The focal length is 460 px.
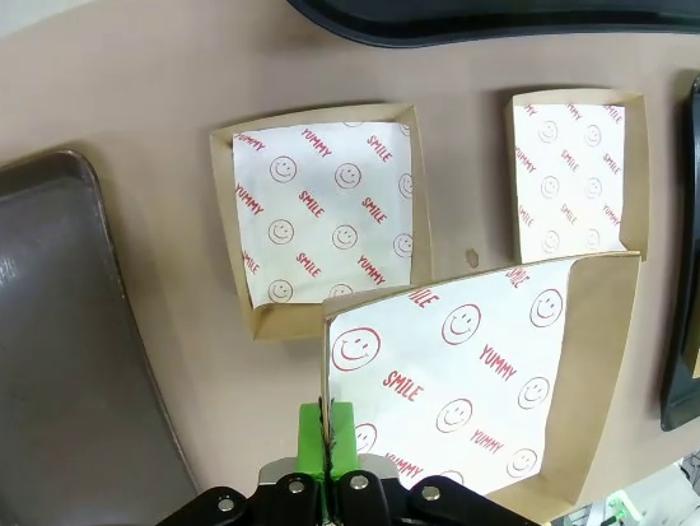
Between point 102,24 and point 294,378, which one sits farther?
point 294,378

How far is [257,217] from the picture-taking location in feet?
1.035

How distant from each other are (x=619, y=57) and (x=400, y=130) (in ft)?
0.734

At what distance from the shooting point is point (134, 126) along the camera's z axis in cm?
28.7

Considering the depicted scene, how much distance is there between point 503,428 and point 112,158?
29.5cm

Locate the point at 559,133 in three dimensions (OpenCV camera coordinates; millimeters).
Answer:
(168, -105, 336)

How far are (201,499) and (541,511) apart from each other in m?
0.185

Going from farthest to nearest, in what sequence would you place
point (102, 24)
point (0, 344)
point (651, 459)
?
point (651, 459) → point (0, 344) → point (102, 24)

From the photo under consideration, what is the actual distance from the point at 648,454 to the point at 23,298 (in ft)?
2.305

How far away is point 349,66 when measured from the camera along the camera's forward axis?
302mm

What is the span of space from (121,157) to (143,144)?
18mm

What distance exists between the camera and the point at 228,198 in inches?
12.06

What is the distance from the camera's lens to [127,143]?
0.290 metres

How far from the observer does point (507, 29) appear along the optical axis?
0.308 metres

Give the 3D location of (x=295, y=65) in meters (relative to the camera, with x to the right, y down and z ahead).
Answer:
(-0.036, -0.136, 0.296)

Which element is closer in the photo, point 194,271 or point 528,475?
point 528,475

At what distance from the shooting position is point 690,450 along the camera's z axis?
1.633 feet

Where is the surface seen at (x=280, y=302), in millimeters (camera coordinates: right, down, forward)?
(-51, 29, 334)

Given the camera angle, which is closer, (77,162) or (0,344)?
(77,162)

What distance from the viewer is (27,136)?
0.272 m

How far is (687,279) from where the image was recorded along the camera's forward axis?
37.4cm

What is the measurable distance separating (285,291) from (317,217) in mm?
59

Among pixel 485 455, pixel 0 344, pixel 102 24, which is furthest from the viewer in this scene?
pixel 0 344
